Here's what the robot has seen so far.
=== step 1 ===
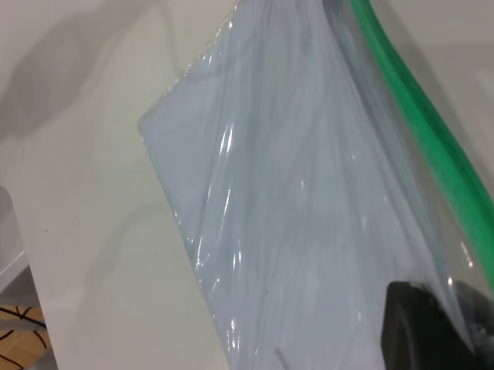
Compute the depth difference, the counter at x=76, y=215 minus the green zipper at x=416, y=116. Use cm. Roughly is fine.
15 centimeters.

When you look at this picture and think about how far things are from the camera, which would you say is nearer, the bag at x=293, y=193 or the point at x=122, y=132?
The bag at x=293, y=193.

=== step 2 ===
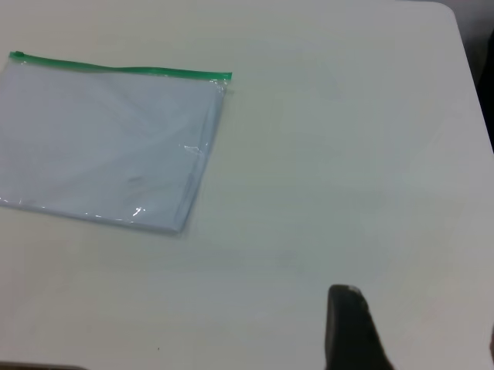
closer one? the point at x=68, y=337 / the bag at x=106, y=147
The point at x=68, y=337.

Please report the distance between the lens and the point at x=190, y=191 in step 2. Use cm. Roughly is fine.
55 centimeters.

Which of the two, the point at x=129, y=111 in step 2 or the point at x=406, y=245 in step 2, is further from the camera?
The point at x=129, y=111 in step 2.

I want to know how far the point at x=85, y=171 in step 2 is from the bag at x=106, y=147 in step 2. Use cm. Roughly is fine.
4 centimeters.

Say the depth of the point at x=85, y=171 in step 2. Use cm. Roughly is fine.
56 centimeters.

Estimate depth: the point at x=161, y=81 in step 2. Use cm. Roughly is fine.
64 centimeters.

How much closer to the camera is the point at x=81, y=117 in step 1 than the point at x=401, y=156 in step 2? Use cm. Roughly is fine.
12 centimeters.

